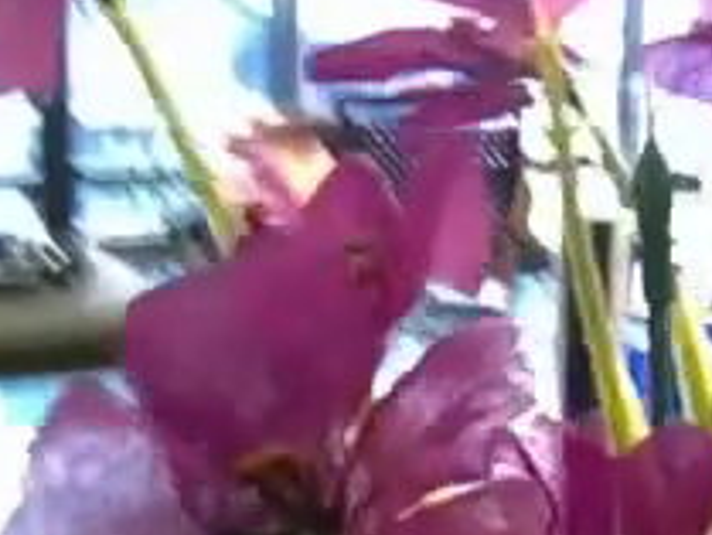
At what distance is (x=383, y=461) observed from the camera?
0.292 feet

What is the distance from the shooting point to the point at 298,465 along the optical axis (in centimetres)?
8.7

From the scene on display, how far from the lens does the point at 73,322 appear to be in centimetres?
104.0

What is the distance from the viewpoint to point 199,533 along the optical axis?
0.276 feet

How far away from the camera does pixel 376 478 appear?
0.289 feet
